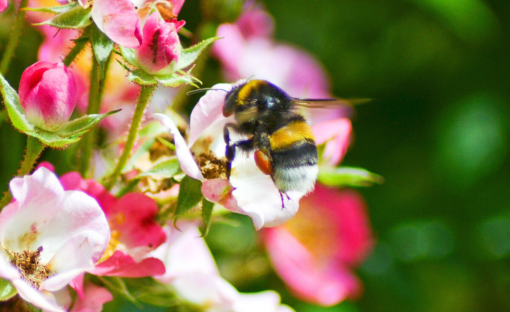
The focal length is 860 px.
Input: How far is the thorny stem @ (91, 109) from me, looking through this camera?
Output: I'd estimate 11.5 centimetres.
